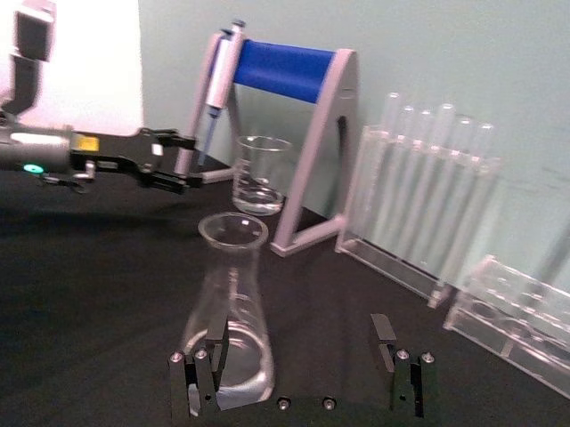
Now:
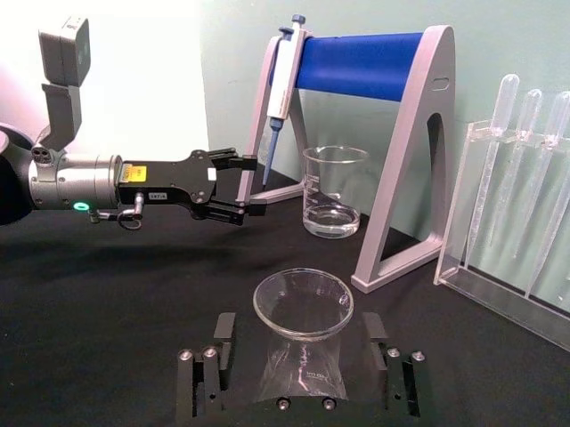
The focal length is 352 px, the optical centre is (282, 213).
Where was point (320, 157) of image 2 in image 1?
[251, 144]
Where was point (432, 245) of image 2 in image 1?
[338, 224]
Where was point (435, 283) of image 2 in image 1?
[337, 251]
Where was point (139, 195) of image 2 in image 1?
[90, 162]
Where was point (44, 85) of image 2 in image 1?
[11, 55]
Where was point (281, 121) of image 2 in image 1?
[219, 110]
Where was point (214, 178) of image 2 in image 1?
[159, 153]
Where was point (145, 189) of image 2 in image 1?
[96, 158]
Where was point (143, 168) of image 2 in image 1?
[95, 139]
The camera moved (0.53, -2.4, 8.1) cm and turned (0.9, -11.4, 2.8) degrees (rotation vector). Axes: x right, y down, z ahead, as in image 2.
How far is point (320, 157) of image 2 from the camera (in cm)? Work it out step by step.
Same point in image 1: (251, 144)
Lens distortion: small
Corrected for the turn = (251, 144) rotated by (-0.9, 11.4, -2.8) degrees = (318, 150)
Parallax in y = 150 − 157 = -7 px, too small to triangulate
Depth ≈ 54.1 cm
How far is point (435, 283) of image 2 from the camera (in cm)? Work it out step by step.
Same point in image 1: (337, 251)
Lens distortion: small
Corrected for the turn = (337, 251) rotated by (-0.9, 11.4, -2.8) degrees = (414, 254)
Parallax in y = 254 − 283 = -29 px
Pixels from centre = 254 − 213 = 41 px
Depth = (focal length × move down − pixels from centre × move ahead) ÷ parallax = (352 × (-2.4) − 41 × 8.1) ÷ (-29) = (-844.8 − 332.1) ÷ (-29) = -1176.9 ÷ (-29) = 40.6 cm
